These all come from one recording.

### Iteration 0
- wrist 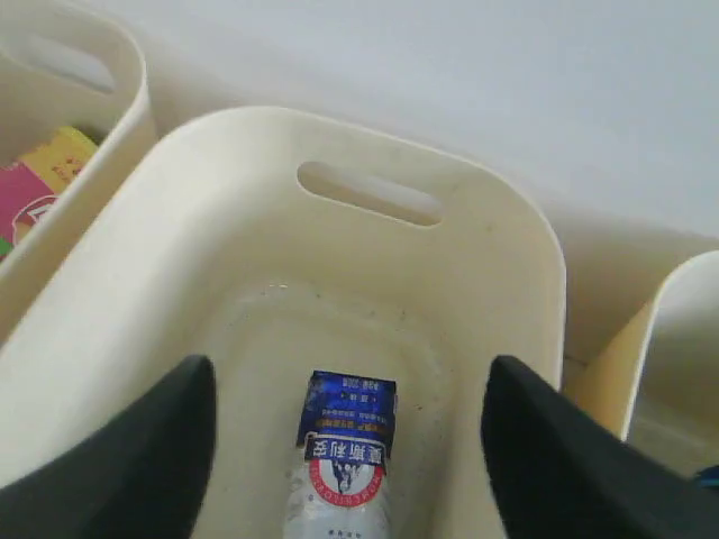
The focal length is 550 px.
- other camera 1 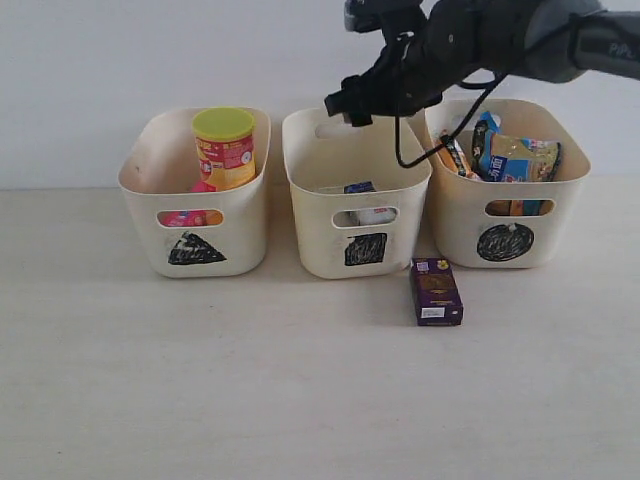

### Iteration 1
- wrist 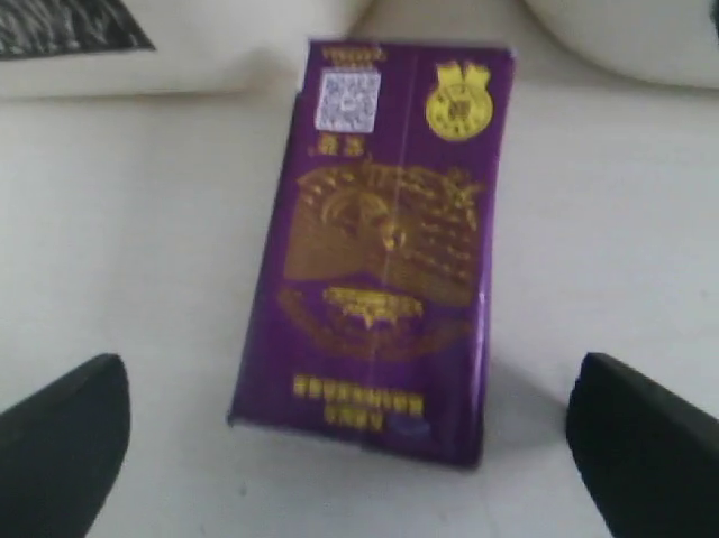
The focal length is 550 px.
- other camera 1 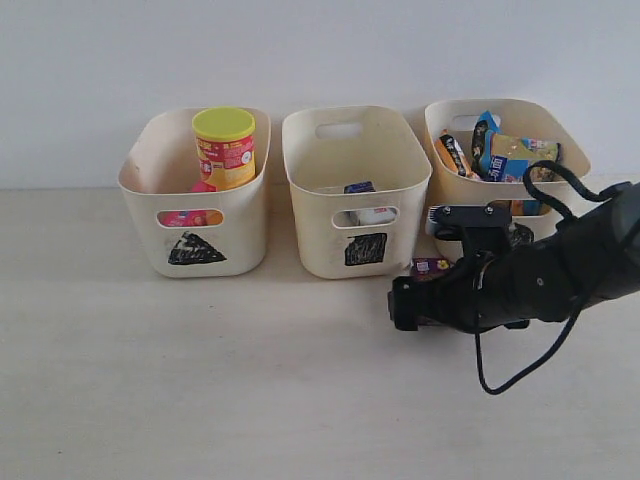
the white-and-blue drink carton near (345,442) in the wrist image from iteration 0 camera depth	26.1 cm
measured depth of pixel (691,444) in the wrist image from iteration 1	8.3 cm
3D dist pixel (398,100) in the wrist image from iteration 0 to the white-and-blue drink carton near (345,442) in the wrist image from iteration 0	16.0 cm
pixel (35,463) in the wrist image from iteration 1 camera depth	8.5 cm
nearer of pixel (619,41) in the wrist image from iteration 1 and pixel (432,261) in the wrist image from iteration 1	pixel (432,261) in the wrist image from iteration 1
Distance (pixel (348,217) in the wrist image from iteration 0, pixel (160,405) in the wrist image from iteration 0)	21.2 cm
